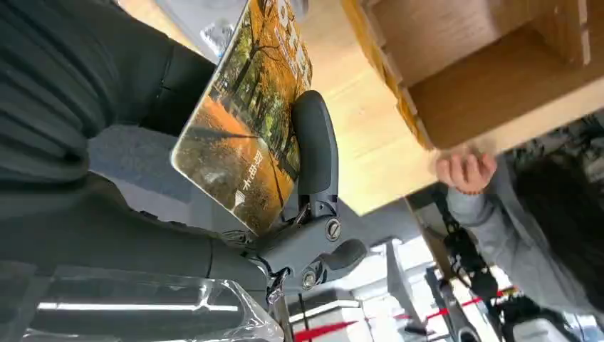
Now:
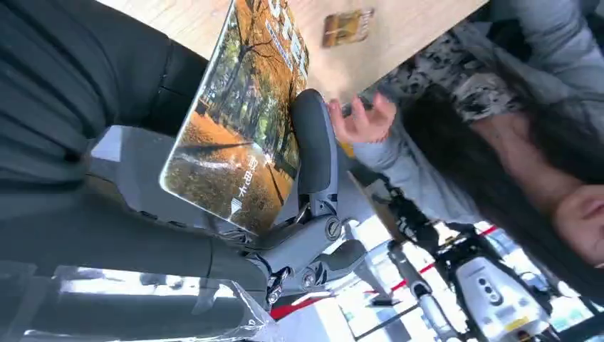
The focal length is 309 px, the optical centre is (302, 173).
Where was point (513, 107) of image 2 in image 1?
out of view
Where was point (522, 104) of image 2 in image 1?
out of view
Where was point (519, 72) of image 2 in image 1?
out of view
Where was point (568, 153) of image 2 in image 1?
out of view
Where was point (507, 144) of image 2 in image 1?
out of view
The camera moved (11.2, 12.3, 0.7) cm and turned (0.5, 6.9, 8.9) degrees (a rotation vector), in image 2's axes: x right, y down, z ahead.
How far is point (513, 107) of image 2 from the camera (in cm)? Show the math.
In image 1: out of view, so can't triangulate
Estimated depth ≈ 59.1 cm
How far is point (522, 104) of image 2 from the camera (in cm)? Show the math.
In image 1: out of view, so can't triangulate
Estimated depth ≈ 57.9 cm
